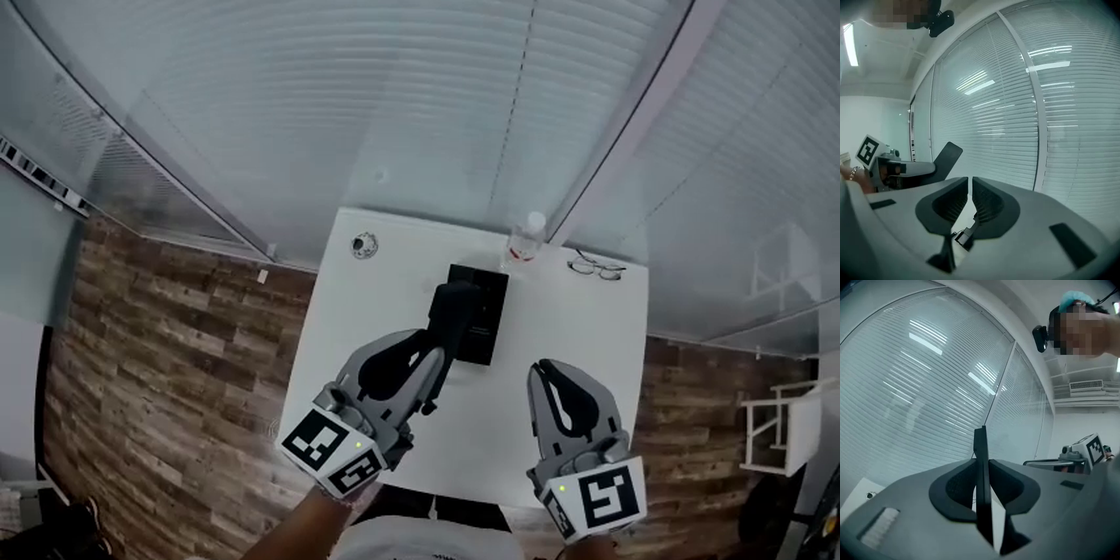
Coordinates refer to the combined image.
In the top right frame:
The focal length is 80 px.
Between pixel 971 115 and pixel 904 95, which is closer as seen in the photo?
pixel 971 115

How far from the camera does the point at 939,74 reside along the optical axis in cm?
80.1

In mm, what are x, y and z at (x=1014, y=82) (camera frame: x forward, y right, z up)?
(366, 186, 295)

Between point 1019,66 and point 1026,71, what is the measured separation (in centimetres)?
5.4

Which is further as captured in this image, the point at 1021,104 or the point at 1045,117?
the point at 1021,104

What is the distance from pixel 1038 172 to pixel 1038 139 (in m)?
0.142

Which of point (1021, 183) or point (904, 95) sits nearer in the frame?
point (1021, 183)

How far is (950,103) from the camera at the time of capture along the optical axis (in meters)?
0.674

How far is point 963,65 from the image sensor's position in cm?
56.3

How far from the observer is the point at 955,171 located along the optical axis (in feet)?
2.256

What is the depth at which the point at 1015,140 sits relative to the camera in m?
0.399

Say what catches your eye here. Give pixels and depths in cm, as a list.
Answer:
- handset (946, 156): 17.3 cm

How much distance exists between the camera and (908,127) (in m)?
2.014

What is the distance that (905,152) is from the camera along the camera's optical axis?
197.6 cm

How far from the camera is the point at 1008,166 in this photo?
427mm

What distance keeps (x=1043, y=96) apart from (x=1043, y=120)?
0.354ft

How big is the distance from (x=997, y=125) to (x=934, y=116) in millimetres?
779

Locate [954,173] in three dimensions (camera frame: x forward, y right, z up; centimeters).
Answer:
(70.0, -22.8, -30.8)
